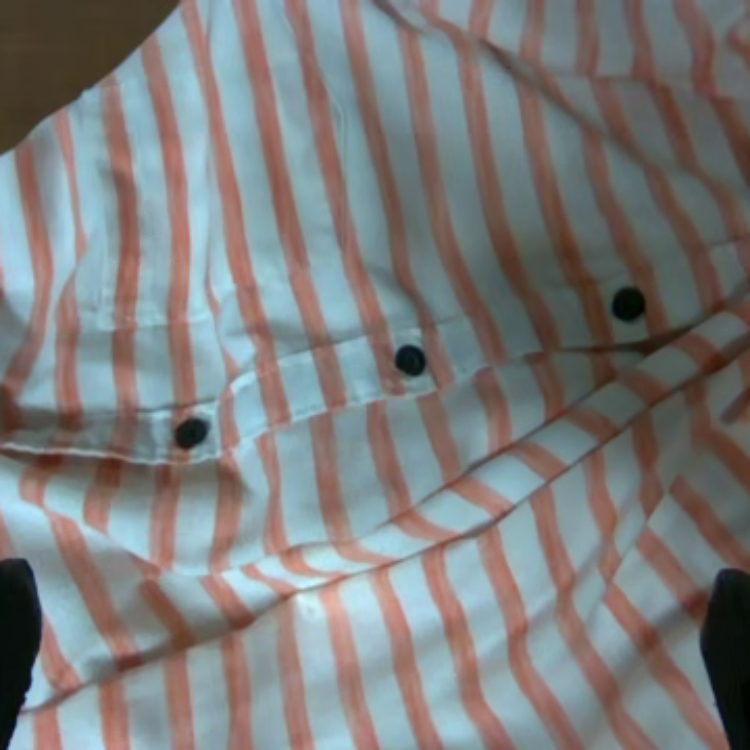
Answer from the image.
Determine how far the end effector tips are from the striped cloth at pixel 419,248. Measure in metres.

0.203

